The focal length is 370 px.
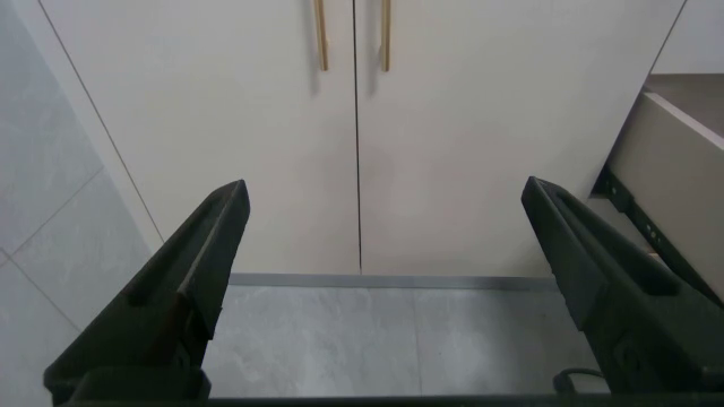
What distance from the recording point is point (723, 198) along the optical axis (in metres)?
0.37

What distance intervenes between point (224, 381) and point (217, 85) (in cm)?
53.5

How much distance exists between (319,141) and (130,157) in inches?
11.32

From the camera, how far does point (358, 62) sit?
1.487ft

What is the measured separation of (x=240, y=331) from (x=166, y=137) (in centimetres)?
43.2

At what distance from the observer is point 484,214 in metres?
0.61

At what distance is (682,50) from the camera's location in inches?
16.94

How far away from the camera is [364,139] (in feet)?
1.72

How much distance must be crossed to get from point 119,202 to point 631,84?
2.492 ft

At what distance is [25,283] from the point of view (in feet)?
1.48

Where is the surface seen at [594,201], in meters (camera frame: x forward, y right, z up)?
(0.585, 0.371, 0.011)

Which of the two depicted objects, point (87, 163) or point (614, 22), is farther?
point (87, 163)

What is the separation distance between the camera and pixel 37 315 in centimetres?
46.8

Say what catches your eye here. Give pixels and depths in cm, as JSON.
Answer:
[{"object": "cabinet doors", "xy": [361, 124], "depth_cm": 51.0}]

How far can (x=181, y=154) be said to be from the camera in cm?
54.8

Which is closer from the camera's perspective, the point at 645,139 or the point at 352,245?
the point at 645,139

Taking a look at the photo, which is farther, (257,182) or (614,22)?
(257,182)

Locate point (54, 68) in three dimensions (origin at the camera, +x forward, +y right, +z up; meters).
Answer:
(0.466, -0.387, 0.178)
